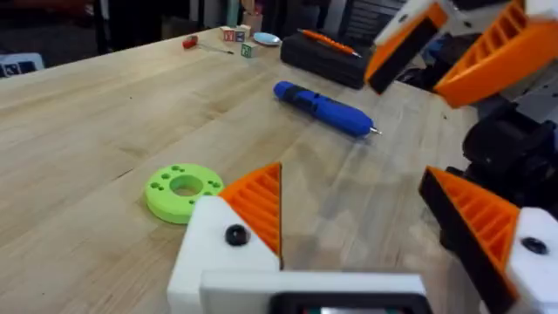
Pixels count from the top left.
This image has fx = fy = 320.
Locate the blue screwdriver and estimate the distance from the camera (millimeters). -> <324, 107>, 584mm
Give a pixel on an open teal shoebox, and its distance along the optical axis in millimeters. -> I can't answer that: there isn't an open teal shoebox in the photo.
